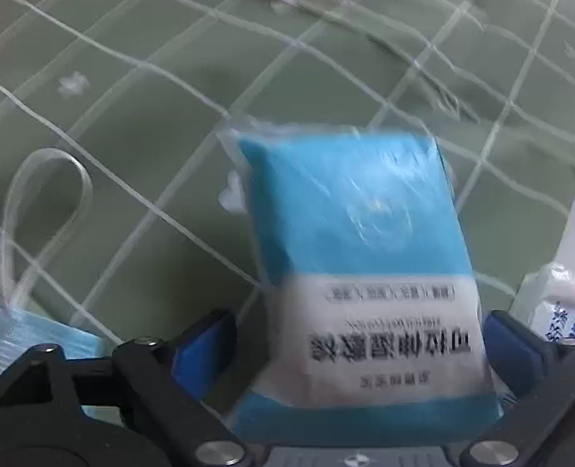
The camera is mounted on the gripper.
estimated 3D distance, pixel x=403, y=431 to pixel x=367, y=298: 1.5 inches.
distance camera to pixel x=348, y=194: 5.3 inches.
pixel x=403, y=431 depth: 4.5 inches.
